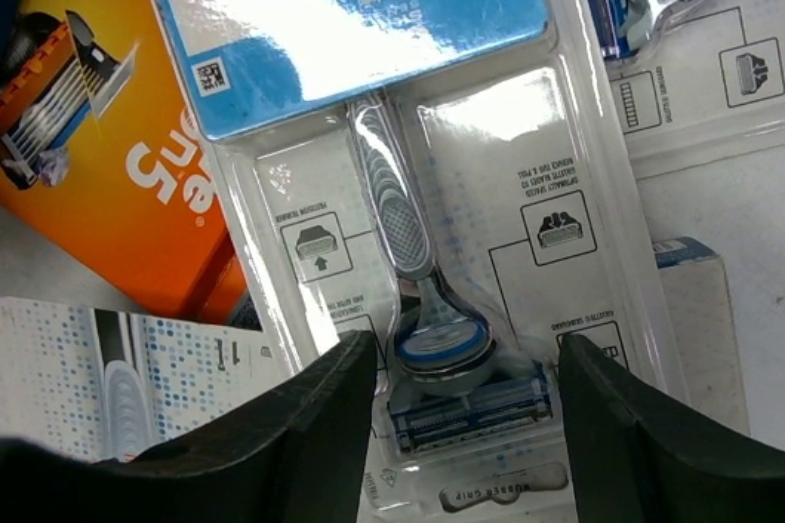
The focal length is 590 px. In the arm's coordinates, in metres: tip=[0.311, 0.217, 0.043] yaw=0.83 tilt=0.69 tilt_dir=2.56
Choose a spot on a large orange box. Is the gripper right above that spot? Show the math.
Large orange box: pixel (102, 165)
Going straight down, the gripper lands at: (458, 336)
Offset right in the image: about -0.106 m
Offset up in the image: about 0.042 m
Image right, in the arm's axes = (cos(yaw), sin(yaw)) = (cos(0.83), sin(0.83)) = (0.675, 0.738)
Image up, in the arm's axes = (-sin(yaw), cos(yaw)) = (-0.738, 0.675)
Move = offset right * image right + offset up * image up = -0.106 * (0.675, 0.738) + 0.042 * (-0.738, 0.675) = (-0.103, -0.050) m
New position = tip + move = (0.311, 0.217) + (-0.103, -0.050) = (0.208, 0.167) m
Length of the move = sqrt((-0.103)^2 + (-0.050)^2) = 0.114 m
Lined up (within 0.02 m)? 0.114 >= 0.02, so no
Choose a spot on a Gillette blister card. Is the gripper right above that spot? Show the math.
Gillette blister card: pixel (296, 9)
Going straight down, the gripper lands at: (458, 336)
Offset right in the image: about -0.033 m
Offset up in the image: about 0.076 m
Image right, in the arm's axes = (cos(yaw), sin(yaw)) = (cos(0.83), sin(0.83)) = (0.675, 0.738)
Image up, in the arm's axes = (-sin(yaw), cos(yaw)) = (-0.738, 0.675)
Move = offset right * image right + offset up * image up = -0.033 * (0.675, 0.738) + 0.076 * (-0.738, 0.675) = (-0.078, 0.027) m
New position = tip + move = (0.311, 0.217) + (-0.078, 0.027) = (0.233, 0.244) m
Length of the move = sqrt((-0.078)^2 + 0.027^2) = 0.083 m
Lined up (within 0.02 m)? 0.083 >= 0.02, so no
